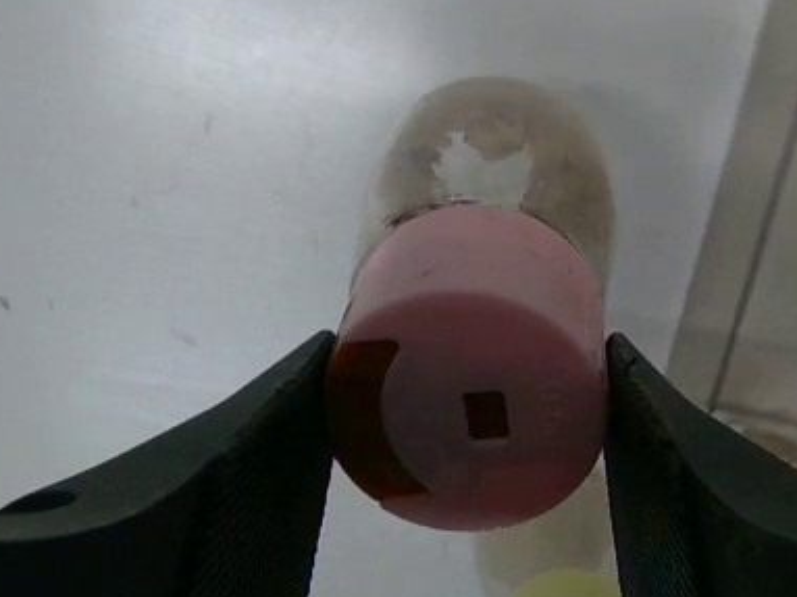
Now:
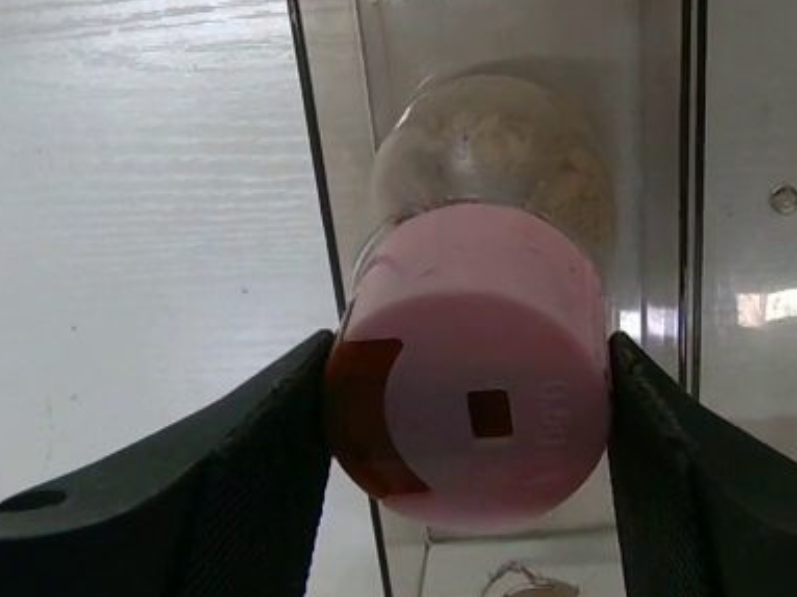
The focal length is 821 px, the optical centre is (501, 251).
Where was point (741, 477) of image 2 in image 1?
on the gripper
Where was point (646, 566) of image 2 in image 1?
on the gripper
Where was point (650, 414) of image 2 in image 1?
on the gripper
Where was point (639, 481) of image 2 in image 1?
on the gripper
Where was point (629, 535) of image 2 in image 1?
on the gripper
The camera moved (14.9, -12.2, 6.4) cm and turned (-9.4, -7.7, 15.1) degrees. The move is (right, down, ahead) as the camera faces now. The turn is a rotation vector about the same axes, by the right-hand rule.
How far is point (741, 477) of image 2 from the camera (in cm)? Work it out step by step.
In image 1: it moves with the camera, so can't triangulate
Estimated depth ≈ 8.2 cm
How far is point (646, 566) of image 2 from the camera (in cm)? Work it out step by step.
In image 1: it moves with the camera, so can't triangulate
Estimated depth ≈ 10.1 cm
